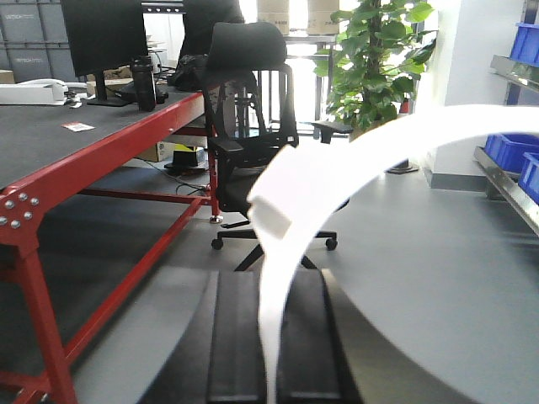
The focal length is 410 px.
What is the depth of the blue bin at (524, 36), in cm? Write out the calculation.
Actual size ≈ 18.5 cm
Opposite edges: (524, 23), (524, 62)
Apparent size = 62 − 23 = 39 px
Distance = focal length × actual size ÷ apparent size = 410 × 18.5 ÷ 39 = 194.5 cm
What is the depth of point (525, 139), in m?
2.288
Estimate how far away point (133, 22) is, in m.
1.861
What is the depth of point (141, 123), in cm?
153.0
